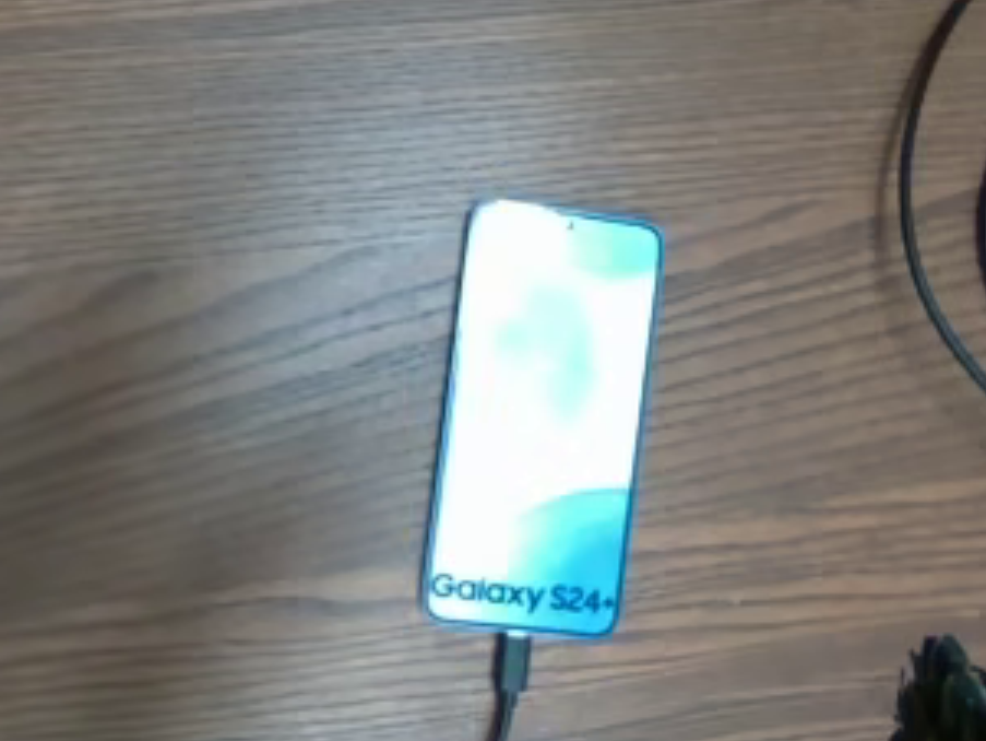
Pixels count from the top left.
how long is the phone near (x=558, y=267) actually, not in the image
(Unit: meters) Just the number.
0.16
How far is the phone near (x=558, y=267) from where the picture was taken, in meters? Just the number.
0.40
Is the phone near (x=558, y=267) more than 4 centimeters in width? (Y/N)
Y
